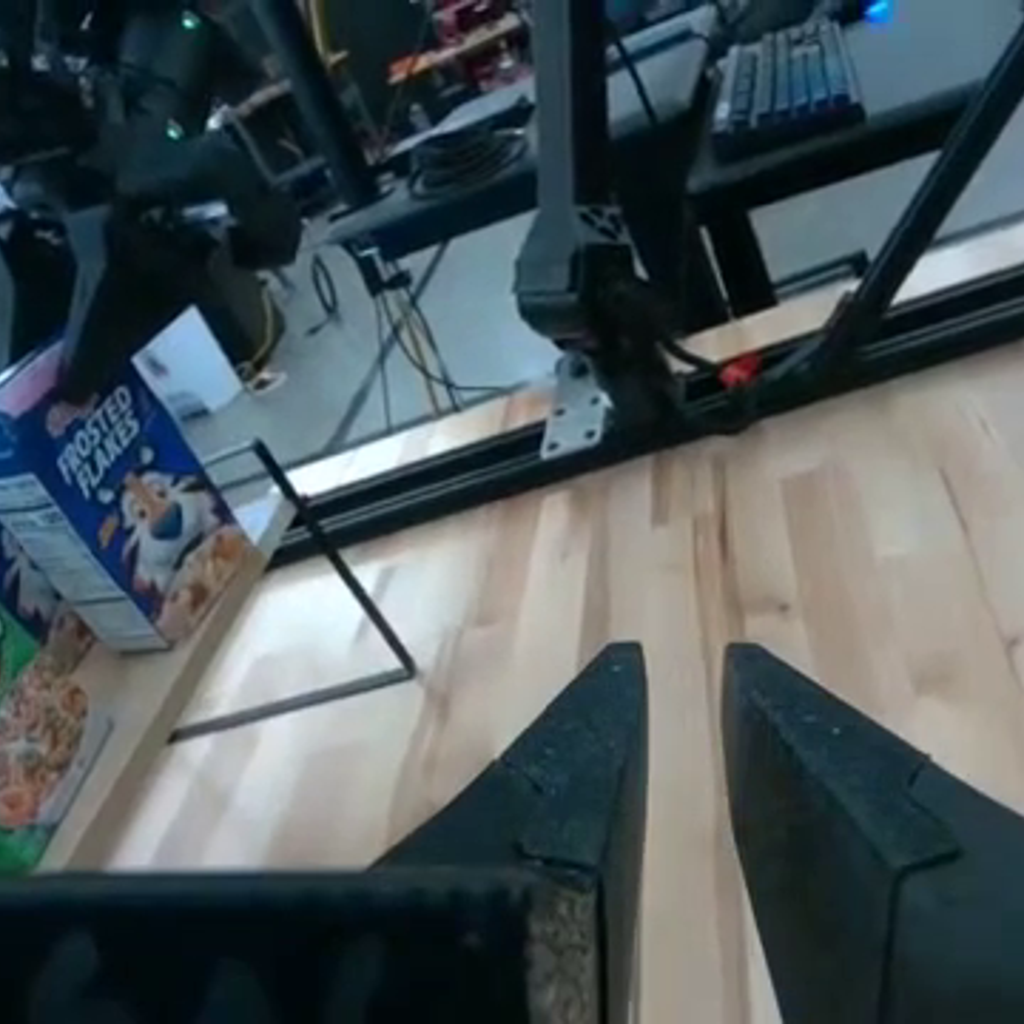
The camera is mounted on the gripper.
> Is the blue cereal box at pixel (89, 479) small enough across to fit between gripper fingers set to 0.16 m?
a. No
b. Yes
b
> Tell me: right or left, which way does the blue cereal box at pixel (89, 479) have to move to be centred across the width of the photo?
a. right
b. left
a
